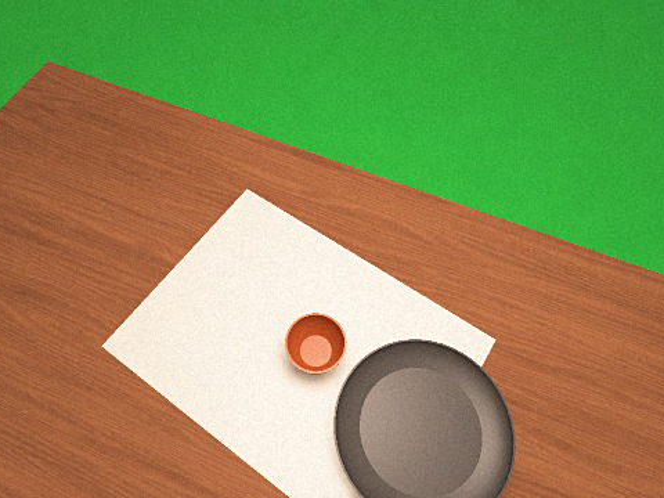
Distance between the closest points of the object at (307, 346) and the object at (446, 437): 1.9 centimeters
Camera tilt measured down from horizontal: 62 deg
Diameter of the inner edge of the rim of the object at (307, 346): 7.5 centimeters
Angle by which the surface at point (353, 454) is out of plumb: 68 deg
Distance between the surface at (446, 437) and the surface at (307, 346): 21.2 centimeters
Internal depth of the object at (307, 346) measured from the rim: 4.1 centimeters
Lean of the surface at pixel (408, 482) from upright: 90 deg
